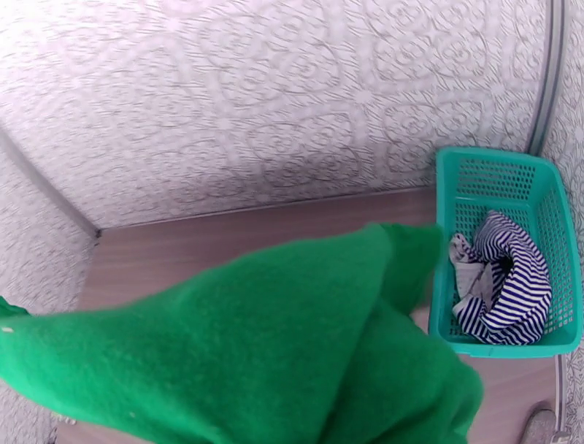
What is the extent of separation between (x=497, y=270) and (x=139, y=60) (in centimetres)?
67.2

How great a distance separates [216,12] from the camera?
0.333 metres

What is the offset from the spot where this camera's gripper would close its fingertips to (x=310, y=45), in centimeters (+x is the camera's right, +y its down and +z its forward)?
(2.6, -30.4, 29.0)

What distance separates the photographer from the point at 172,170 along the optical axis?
0.616m

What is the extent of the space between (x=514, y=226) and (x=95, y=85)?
0.782 metres

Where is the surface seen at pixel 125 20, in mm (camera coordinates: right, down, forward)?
(-249, -309, 324)

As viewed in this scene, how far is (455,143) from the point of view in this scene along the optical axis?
0.500 metres

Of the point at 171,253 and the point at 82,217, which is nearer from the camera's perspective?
the point at 171,253

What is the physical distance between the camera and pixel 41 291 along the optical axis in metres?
0.614

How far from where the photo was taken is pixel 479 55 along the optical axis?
13.39 inches

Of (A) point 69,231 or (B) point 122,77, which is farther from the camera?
(A) point 69,231

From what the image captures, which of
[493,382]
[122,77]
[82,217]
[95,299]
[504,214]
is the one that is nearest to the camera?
[493,382]

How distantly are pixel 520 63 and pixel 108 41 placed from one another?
0.670 meters

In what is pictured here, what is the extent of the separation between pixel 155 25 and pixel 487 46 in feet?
1.639

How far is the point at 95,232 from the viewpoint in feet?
2.713

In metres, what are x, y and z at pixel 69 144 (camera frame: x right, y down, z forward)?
(-0.506, -0.184, 0.539)

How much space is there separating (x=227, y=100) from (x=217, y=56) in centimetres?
8.6

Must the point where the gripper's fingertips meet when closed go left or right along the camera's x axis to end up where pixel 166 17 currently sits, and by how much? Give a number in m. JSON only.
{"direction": "left", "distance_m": 0.182}

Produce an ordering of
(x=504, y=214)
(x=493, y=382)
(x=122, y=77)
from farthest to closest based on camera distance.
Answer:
(x=504, y=214), (x=122, y=77), (x=493, y=382)

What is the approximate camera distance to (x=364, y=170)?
0.584 m

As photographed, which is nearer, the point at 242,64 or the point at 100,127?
the point at 242,64

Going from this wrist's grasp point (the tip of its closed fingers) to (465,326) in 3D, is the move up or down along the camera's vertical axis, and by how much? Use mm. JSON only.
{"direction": "down", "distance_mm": 106}

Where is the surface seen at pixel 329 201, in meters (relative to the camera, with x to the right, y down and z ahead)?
(0.079, -0.048, 0.628)

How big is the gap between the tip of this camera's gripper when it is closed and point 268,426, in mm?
34

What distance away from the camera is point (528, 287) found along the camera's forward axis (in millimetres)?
334

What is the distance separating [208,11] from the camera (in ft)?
1.089

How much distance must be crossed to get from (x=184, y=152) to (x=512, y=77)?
63.1 centimetres
